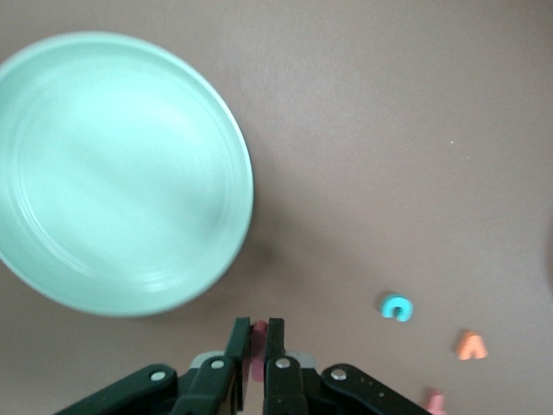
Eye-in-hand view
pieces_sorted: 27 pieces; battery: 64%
Is distance camera to the green plate at [111, 174] smaller than 6 inches? Return a boolean.
False
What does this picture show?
It shows a view from above of a round mint-green plate on a plain surface, with small blue, orange and pink pieces off to the right and a black gripper at the bottom.
How far is the spot at pixel [45, 365] from where the picture was taken? Measure in inches.
Roughly 11.3 inches.
What's the straight distance from the green plate at [111, 174] over to the spot at pixel [472, 262]? Measure in inches.
Roughly 12.0 inches.
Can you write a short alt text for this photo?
A black gripper near a mint-green plate and a few small colorful pieces on a grayish-brown surface.
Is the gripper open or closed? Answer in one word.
Closed
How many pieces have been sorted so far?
27 pieces
